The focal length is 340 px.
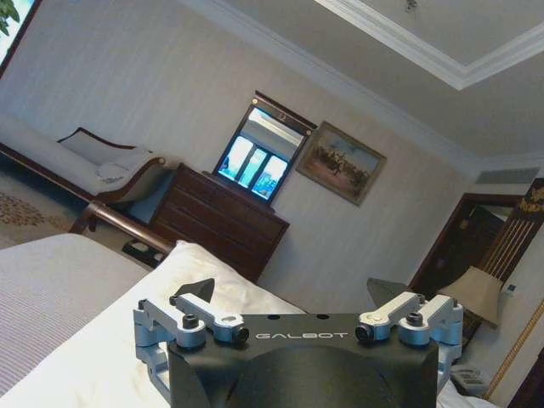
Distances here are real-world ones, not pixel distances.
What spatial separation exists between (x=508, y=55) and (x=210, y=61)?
101.18 inches

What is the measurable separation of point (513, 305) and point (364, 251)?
1.502 m

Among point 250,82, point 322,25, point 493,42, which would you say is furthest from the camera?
point 250,82

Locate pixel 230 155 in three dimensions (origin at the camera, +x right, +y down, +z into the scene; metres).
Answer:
(-0.435, -0.548, 3.475)

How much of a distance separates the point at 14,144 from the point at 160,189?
1239mm

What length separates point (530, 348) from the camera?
6.721 ft

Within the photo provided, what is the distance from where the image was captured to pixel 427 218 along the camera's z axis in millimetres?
3647

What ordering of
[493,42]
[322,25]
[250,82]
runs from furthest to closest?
[250,82]
[322,25]
[493,42]

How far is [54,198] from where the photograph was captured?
296.7 cm

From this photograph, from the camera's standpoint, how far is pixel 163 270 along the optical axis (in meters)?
1.240

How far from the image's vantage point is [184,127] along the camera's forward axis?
346.5cm

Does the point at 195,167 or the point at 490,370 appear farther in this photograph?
the point at 195,167

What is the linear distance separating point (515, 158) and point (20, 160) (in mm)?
4371

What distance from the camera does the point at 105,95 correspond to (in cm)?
340.3

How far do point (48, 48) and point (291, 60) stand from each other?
96.47 inches

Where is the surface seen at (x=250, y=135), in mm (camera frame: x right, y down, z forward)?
(-232, -749, 3468)

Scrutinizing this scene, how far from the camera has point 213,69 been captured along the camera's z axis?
3.434 metres

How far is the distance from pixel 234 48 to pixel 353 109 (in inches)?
54.38

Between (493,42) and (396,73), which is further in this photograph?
(396,73)

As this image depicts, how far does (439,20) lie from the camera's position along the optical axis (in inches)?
87.07

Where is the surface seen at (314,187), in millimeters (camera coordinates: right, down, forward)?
(439, -219, 3568)

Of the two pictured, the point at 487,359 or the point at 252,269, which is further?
the point at 252,269

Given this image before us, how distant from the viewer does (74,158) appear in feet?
10.074
